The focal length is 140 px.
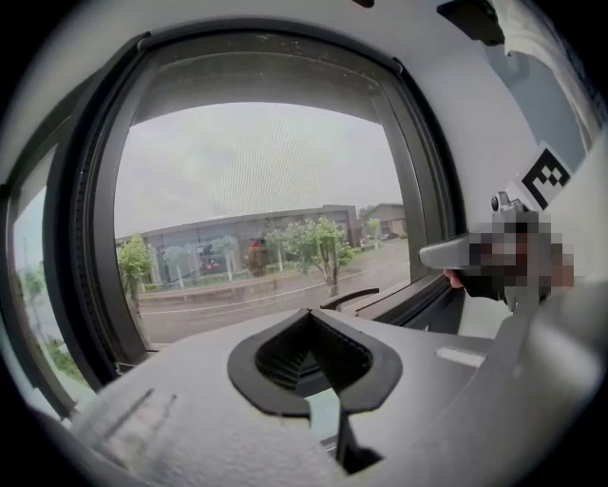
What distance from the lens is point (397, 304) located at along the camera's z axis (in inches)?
8.65

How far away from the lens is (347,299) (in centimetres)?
23.1

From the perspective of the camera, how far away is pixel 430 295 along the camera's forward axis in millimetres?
255

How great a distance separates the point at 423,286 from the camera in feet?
0.83

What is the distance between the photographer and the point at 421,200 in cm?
33.1

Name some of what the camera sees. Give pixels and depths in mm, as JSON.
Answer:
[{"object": "curved handle", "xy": [358, 293], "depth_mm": 237}]

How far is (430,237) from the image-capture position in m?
0.33

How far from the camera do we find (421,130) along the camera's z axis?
29.0 centimetres
